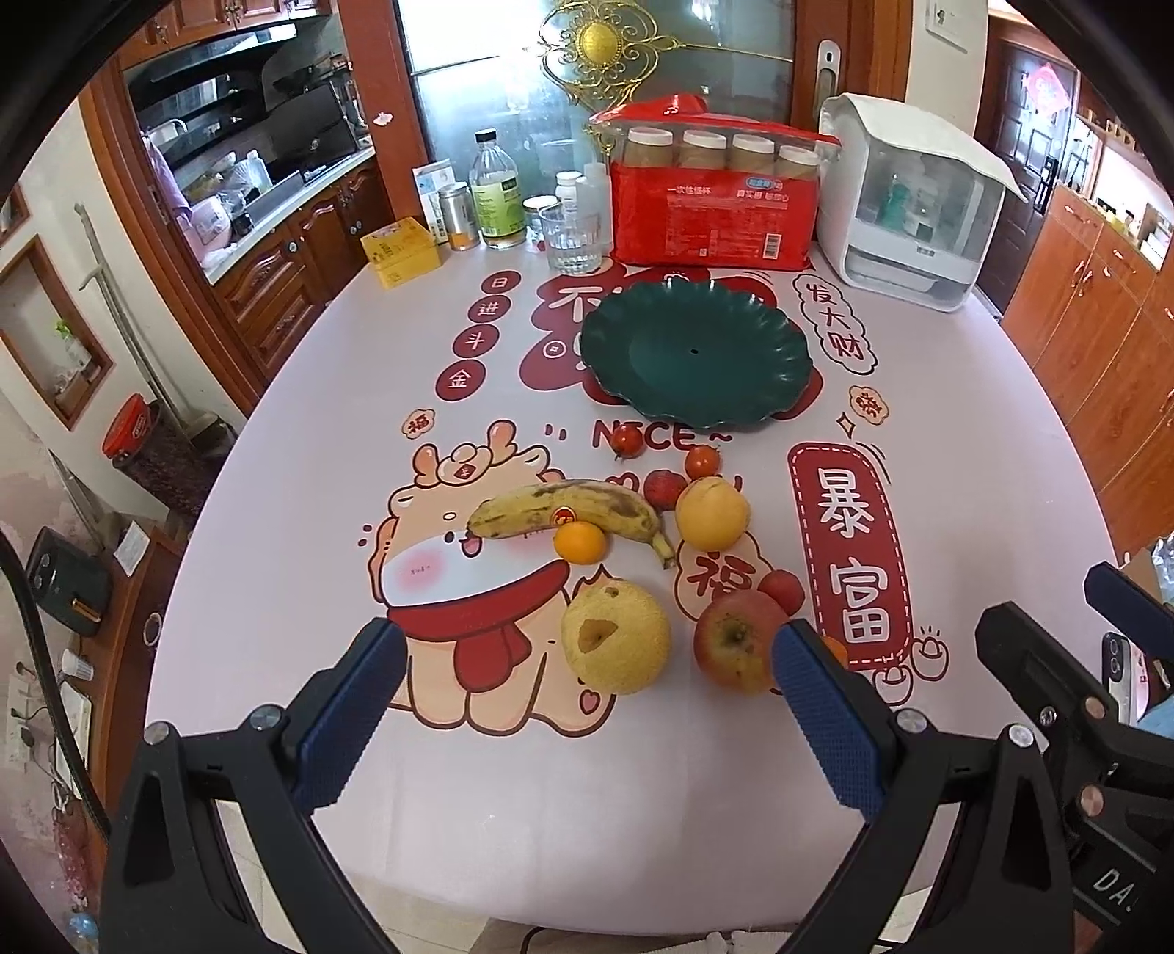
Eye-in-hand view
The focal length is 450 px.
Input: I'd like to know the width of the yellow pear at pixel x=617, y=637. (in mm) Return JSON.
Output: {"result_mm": 66}
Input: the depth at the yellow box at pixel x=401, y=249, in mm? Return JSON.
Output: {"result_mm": 571}
